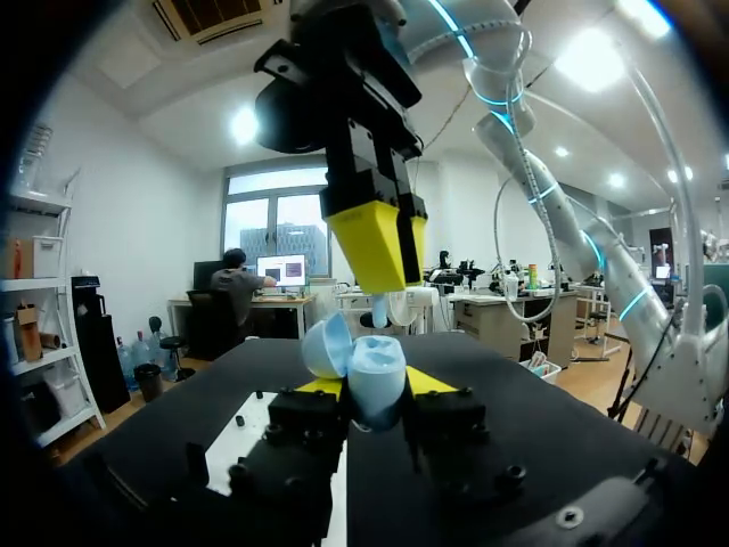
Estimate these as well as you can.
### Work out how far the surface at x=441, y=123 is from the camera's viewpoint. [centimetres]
205.4 cm

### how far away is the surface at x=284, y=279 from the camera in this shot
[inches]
92.8 in

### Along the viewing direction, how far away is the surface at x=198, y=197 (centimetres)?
242.4 cm

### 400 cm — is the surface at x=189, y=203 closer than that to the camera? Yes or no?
yes

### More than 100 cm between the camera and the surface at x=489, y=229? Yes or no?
yes

